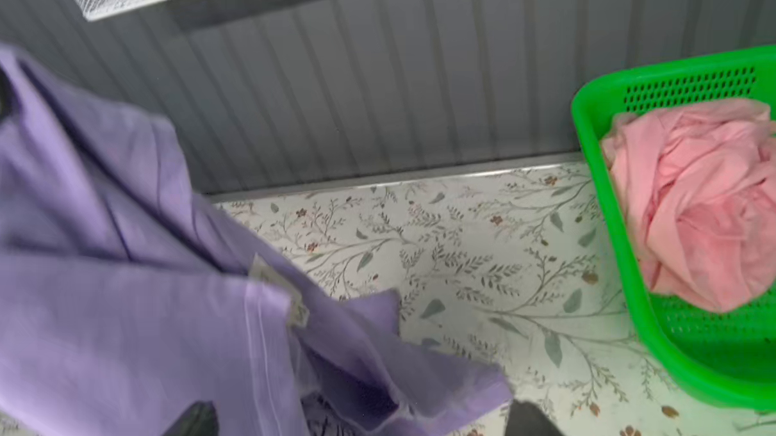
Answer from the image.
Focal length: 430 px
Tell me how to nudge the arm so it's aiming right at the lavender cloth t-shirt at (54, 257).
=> 0.093 metres left and 0.008 metres up
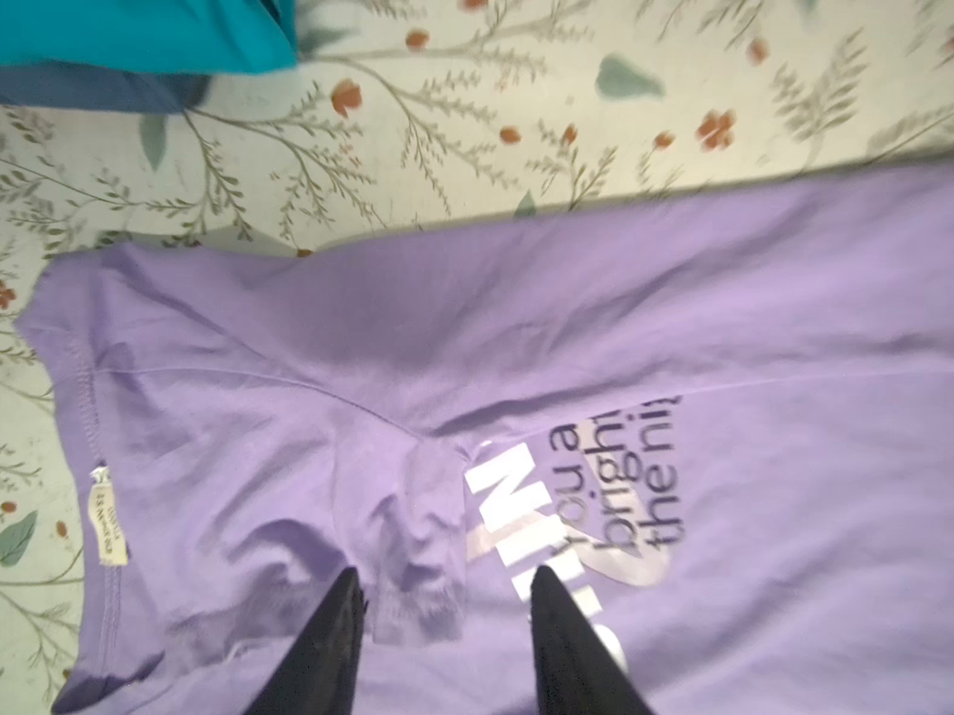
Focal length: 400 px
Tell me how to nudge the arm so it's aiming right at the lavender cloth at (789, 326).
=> 0.157 metres right and 0.019 metres up
